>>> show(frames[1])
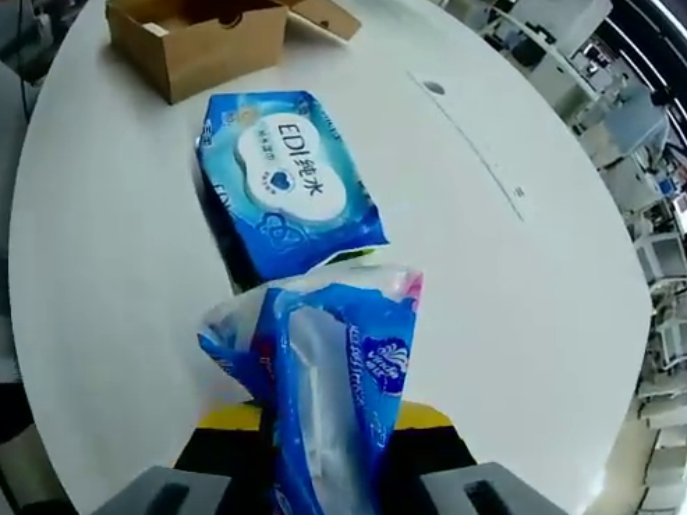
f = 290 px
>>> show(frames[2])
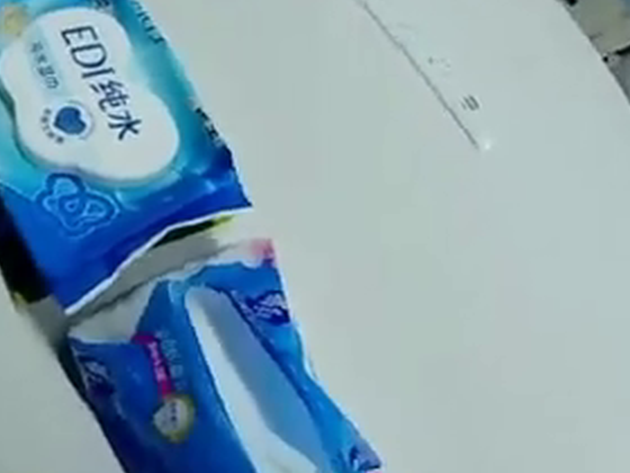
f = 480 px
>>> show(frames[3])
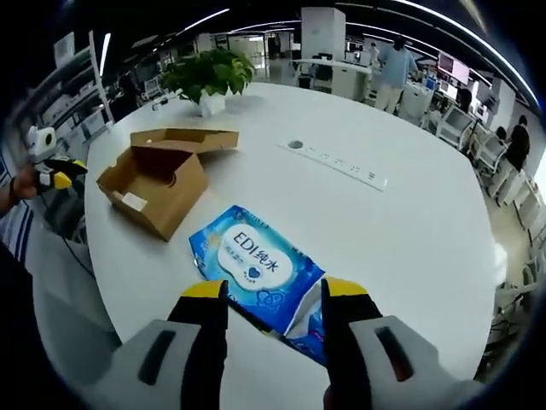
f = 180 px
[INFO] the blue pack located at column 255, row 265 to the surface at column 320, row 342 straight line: 13 centimetres
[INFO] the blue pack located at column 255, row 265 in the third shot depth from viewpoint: 22 centimetres
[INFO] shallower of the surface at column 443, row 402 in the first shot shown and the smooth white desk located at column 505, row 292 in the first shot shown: the surface at column 443, row 402 in the first shot shown
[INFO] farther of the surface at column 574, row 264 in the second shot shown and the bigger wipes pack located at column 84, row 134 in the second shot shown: the surface at column 574, row 264 in the second shot shown
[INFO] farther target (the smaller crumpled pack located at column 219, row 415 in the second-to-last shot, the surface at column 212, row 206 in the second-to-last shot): the surface at column 212, row 206 in the second-to-last shot
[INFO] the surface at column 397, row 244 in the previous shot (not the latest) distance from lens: 30 centimetres
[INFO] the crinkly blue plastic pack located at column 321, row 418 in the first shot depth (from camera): 7 centimetres
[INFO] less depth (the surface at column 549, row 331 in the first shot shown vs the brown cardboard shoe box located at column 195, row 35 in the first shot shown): the brown cardboard shoe box located at column 195, row 35 in the first shot shown
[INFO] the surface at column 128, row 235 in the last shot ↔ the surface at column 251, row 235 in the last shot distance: 29 centimetres
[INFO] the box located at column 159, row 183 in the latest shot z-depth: 39 centimetres
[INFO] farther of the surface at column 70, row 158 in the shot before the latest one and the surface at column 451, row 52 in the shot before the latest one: the surface at column 451, row 52 in the shot before the latest one
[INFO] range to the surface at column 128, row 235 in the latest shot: 30 centimetres
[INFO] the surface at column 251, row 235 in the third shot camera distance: 25 centimetres
